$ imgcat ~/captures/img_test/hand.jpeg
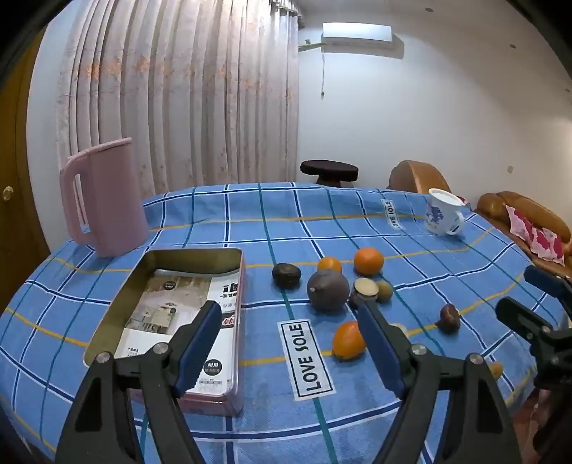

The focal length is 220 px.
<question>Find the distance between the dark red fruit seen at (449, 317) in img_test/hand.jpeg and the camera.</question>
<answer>Somewhere near 0.204 m.</answer>
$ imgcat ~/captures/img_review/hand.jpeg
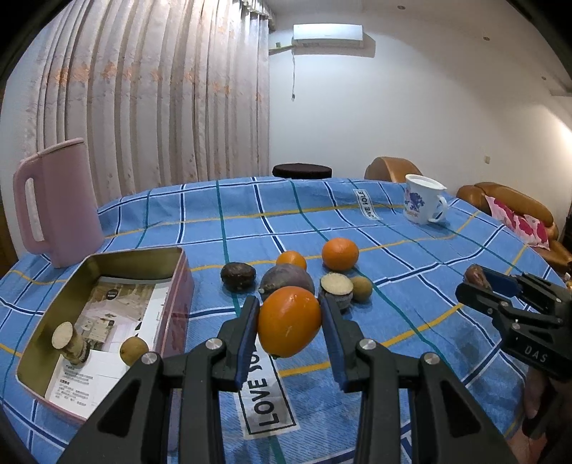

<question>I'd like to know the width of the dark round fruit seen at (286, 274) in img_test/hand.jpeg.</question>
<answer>It measures about 0.038 m.</answer>
